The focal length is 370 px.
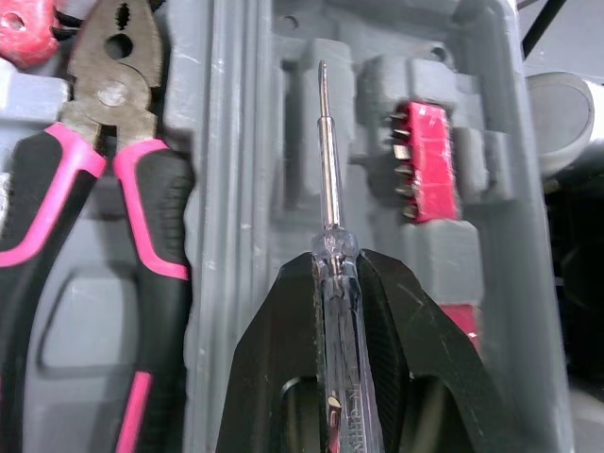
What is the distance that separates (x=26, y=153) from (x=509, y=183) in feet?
0.547

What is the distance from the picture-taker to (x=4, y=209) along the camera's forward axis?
9.8cm

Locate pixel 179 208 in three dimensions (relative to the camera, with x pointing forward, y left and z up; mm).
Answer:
(110, 38, 6)

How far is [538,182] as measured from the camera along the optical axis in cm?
14.4

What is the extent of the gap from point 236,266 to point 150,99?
59 mm

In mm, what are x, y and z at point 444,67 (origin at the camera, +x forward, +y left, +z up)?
(147, -55, 64)

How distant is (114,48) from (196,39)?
0.085 ft

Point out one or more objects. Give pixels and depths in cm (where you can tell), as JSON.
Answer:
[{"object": "clear-handled slim screwdriver", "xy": [328, 170]}, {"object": "red bit holder", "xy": [427, 159], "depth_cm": 13.6}]

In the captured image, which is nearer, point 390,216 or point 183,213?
point 183,213

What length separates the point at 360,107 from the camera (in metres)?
0.141

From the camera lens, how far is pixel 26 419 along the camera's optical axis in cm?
9.7

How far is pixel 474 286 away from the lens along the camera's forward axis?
0.428ft

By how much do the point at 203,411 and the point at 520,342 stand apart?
115 millimetres

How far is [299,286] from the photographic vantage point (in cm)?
8.0

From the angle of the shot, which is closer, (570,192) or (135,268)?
(135,268)

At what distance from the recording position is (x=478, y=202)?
0.146 m

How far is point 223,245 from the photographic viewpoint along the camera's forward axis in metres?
0.110
